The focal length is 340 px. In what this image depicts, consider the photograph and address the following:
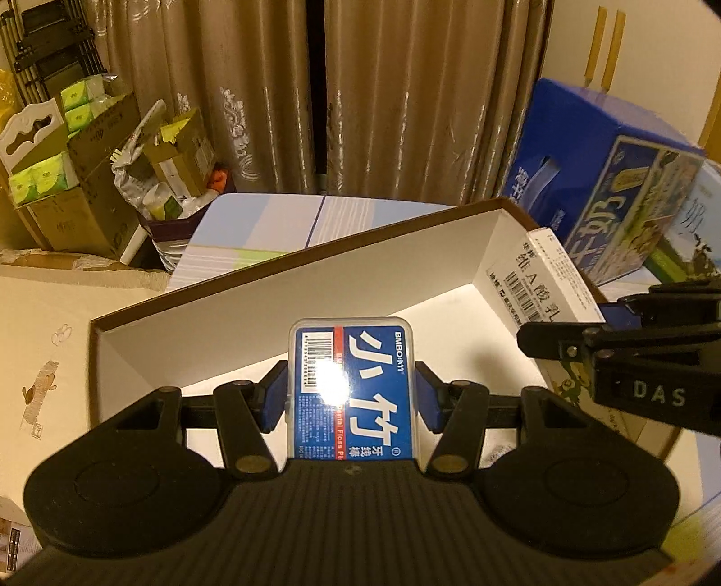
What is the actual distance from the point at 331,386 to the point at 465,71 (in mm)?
1251

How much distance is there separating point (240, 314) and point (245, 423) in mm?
160

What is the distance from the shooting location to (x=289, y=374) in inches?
5.15

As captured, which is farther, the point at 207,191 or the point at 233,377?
the point at 207,191

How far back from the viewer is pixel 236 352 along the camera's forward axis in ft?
0.848

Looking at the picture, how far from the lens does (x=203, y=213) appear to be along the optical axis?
0.806 m

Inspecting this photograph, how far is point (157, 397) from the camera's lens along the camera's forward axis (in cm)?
8.2

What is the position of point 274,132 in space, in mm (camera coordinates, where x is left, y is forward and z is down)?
(313, 1229, -616)

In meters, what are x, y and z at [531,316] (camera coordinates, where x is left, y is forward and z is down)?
(-0.097, 0.164, 0.017)

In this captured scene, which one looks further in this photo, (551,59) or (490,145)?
(490,145)

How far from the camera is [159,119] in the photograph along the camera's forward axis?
2.440 feet

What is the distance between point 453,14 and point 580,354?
4.104 ft

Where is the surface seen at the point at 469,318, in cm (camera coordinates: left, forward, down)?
(-11.7, 32.2, 3.2)

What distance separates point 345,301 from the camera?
26.9 cm

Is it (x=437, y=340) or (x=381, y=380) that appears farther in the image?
(x=437, y=340)

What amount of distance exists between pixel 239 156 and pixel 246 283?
4.604ft

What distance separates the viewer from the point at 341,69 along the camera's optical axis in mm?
1018

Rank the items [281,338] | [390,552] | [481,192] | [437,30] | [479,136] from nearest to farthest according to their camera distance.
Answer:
1. [390,552]
2. [281,338]
3. [437,30]
4. [479,136]
5. [481,192]

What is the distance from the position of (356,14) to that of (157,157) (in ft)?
2.628

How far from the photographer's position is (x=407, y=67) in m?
1.004

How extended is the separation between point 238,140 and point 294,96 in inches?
15.08

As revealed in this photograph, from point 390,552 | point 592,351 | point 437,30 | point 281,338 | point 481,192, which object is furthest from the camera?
point 481,192

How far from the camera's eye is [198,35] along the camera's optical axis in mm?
942
